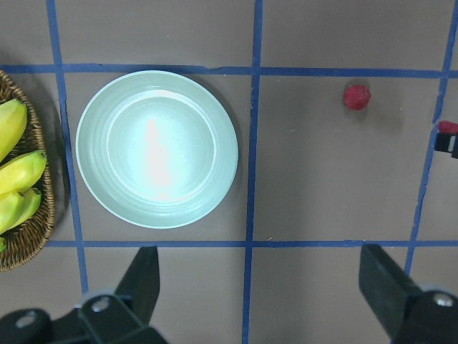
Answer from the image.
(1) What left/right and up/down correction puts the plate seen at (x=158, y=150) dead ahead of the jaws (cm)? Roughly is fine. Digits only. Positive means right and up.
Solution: -11, +1
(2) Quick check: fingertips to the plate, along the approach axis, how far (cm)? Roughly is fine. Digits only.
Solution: 27
